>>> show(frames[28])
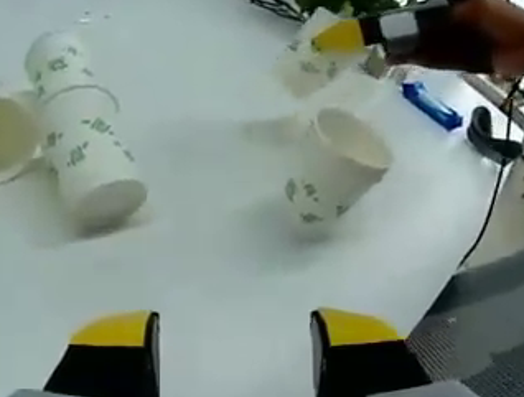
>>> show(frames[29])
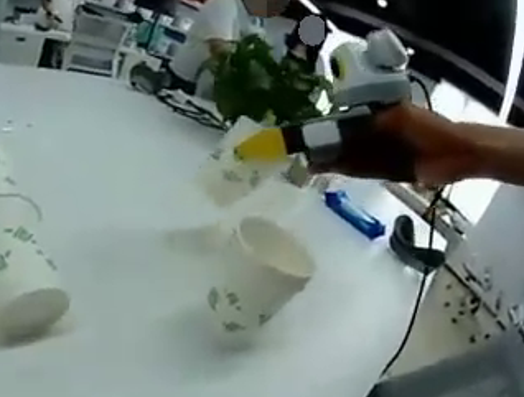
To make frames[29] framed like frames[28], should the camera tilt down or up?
down
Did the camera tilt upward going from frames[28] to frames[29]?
yes
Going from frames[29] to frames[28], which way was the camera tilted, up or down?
down
